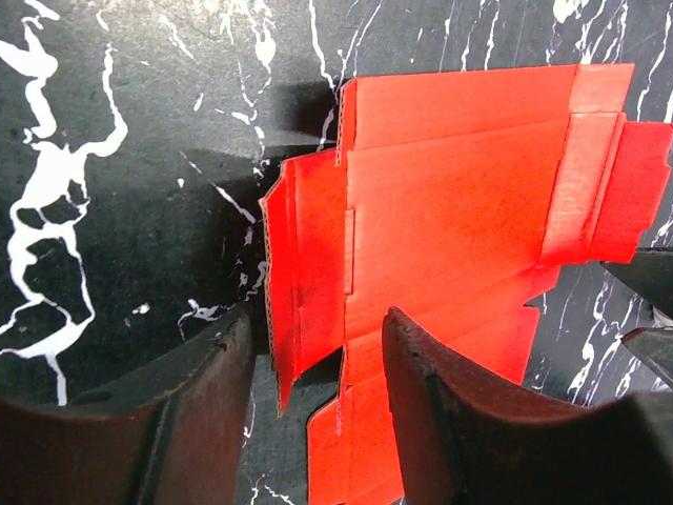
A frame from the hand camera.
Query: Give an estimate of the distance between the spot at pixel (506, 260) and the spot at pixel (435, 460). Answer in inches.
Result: 6.4 inches.
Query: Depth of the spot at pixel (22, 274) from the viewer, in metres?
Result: 0.111 metres.
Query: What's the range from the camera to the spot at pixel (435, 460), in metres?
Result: 0.080 metres.
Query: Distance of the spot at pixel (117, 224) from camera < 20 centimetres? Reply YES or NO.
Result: YES.
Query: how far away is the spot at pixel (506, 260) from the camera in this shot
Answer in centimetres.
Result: 22.5 centimetres.
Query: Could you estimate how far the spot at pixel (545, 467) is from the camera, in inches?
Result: 1.9 inches.
